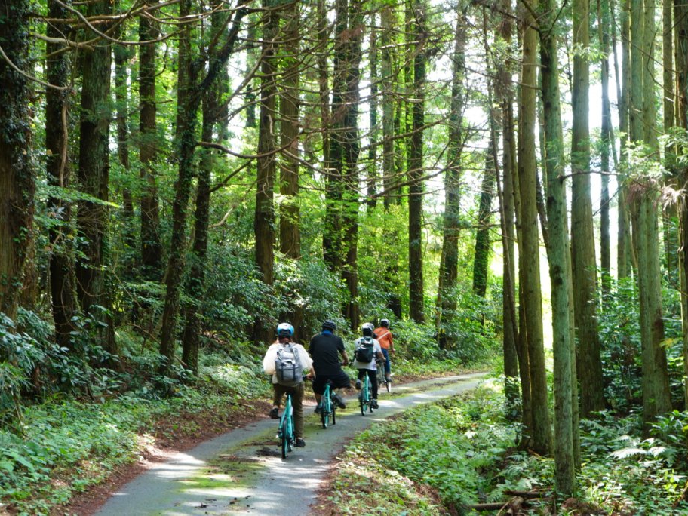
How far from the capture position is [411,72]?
2517cm

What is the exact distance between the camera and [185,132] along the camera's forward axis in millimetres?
14773

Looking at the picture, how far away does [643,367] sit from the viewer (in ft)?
41.2

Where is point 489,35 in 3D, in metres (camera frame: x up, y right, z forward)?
(3.99, 2.61, 12.14)

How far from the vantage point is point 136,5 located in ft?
37.8

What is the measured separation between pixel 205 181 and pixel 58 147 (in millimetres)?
3308

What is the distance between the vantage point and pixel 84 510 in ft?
23.8

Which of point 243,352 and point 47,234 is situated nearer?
point 47,234

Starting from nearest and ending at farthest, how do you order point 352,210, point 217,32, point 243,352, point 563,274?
1. point 563,274
2. point 217,32
3. point 243,352
4. point 352,210

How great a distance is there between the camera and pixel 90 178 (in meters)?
14.1

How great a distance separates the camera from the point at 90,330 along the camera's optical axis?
44.3 ft

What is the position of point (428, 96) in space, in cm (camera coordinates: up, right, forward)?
(353, 184, 1482)

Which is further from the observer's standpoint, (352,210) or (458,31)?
(352,210)

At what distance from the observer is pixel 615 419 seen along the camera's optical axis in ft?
48.1

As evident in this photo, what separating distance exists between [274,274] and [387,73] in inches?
292

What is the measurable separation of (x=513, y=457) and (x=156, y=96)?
18595 mm

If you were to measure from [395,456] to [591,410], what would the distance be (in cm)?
563

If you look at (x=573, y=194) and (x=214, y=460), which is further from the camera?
(x=573, y=194)

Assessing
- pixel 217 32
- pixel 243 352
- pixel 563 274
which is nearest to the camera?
pixel 563 274

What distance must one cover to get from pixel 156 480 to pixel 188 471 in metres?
0.67

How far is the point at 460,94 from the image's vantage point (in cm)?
1332

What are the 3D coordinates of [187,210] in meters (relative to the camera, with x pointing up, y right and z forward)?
(1.08, -3.52, 15.29)

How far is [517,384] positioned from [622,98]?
7968mm
